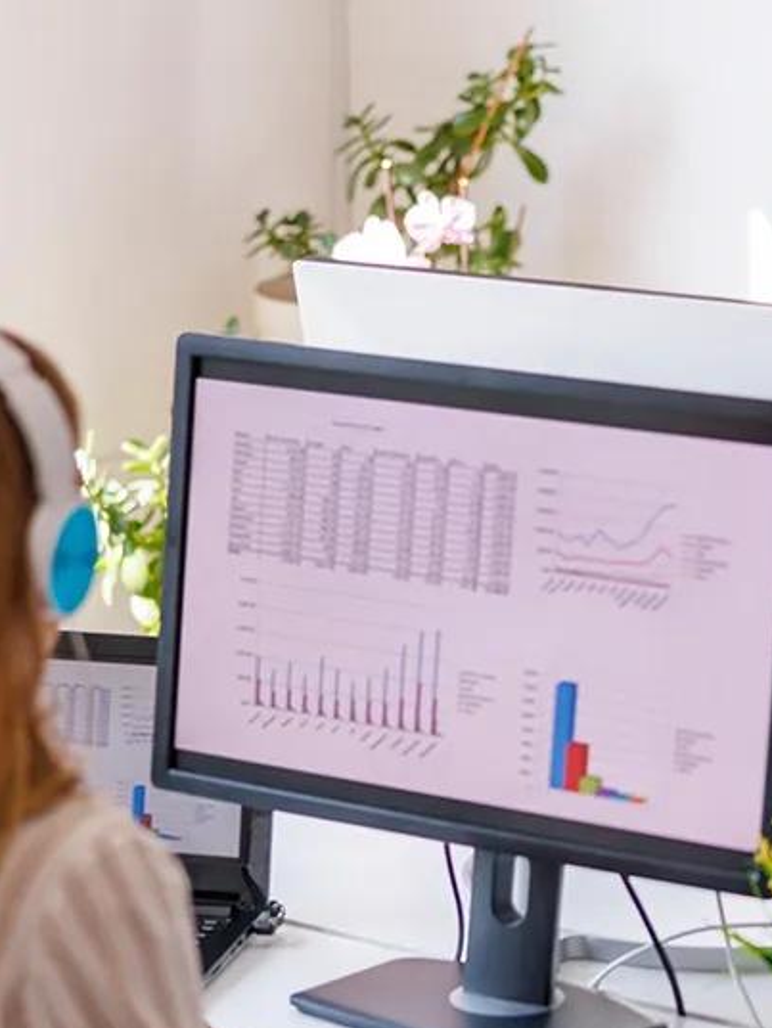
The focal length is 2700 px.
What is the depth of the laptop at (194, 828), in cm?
216.4
